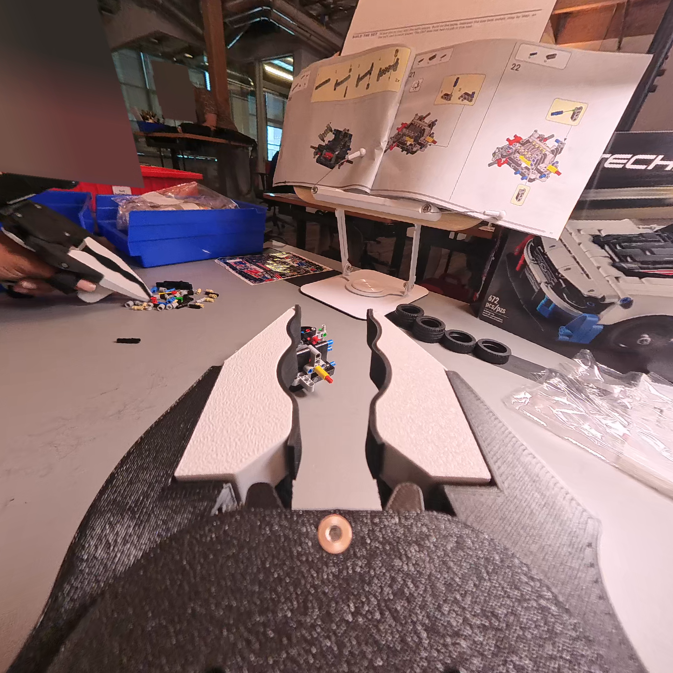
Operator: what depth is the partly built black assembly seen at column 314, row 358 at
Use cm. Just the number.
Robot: 27.7
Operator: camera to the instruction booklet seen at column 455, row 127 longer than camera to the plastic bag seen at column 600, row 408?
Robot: Yes
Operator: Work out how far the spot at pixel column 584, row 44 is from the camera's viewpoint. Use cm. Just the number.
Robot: 396.1
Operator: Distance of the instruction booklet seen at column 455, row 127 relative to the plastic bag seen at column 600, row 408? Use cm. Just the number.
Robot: 36.0
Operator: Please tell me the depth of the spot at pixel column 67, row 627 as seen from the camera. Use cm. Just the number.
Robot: 4.2
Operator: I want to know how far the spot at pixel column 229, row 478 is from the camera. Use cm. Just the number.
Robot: 6.2
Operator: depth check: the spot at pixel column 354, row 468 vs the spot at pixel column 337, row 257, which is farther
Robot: spot at pixel column 337, row 257
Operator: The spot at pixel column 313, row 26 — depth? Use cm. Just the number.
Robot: 365.5
